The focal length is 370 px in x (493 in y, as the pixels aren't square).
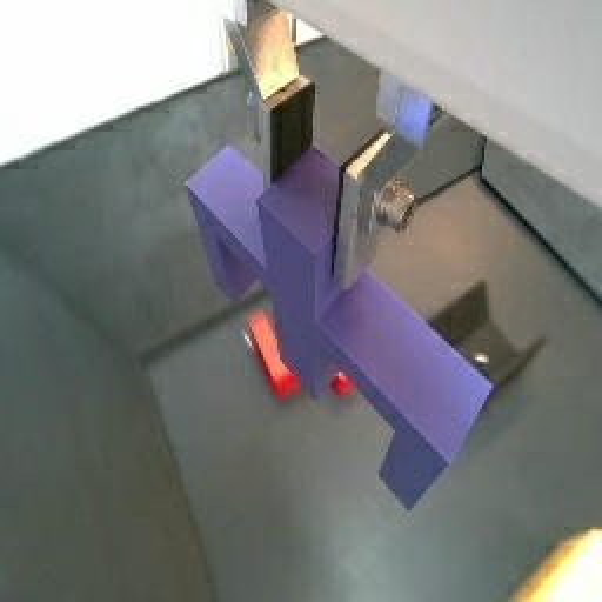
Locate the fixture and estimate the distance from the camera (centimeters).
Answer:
[483,330], 45.8 centimeters

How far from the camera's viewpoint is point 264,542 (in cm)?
35.4

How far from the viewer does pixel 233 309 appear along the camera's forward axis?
1.574ft

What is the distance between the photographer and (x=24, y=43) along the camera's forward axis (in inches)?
19.33

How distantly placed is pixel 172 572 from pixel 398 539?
8.25 inches

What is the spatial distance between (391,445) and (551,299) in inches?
17.11

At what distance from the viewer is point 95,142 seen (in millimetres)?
413

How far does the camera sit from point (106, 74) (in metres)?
0.552

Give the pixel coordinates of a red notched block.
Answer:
(278, 358)

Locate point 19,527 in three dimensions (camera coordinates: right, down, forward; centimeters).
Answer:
(-19.0, 11.7, 25.3)

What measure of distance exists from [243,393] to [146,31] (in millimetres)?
423

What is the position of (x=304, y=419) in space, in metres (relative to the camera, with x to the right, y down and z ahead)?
(0.012, 0.097, 0.411)

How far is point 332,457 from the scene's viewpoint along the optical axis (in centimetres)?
39.2

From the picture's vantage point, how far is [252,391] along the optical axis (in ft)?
1.400

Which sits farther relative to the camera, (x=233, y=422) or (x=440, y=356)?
(x=233, y=422)

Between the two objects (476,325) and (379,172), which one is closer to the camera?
(379,172)

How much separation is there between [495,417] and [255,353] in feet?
0.921

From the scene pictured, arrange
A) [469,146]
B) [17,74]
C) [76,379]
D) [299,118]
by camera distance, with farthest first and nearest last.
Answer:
[469,146], [17,74], [76,379], [299,118]

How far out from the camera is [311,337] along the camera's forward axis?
178mm
